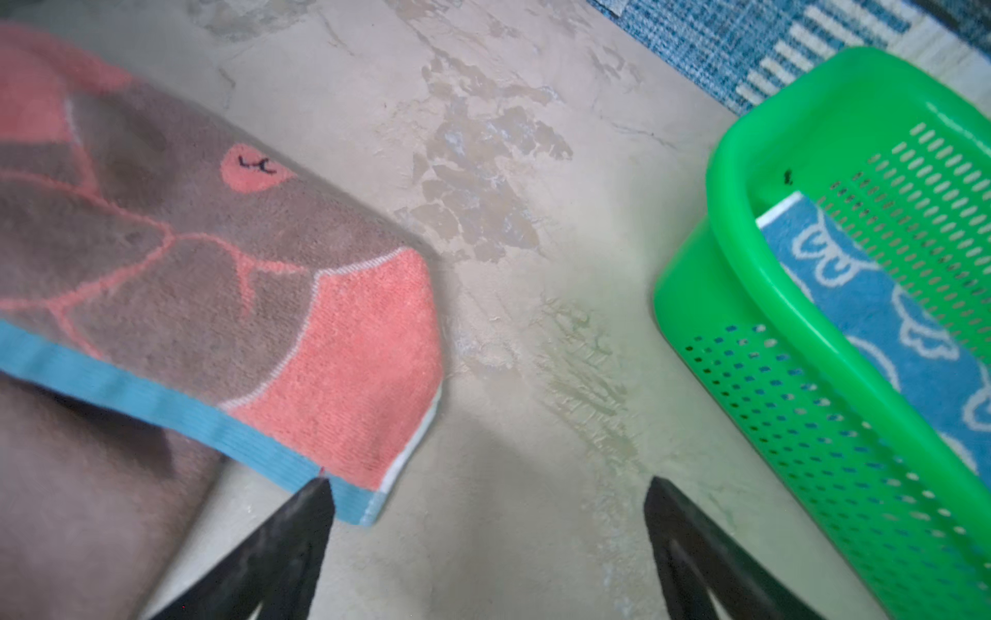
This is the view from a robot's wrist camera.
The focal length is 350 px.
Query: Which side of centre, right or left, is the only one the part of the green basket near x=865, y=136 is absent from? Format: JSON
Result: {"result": "left"}
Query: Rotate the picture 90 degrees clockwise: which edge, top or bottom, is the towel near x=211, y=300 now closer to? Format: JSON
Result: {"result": "top"}
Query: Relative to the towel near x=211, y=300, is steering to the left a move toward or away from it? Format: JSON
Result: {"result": "toward"}
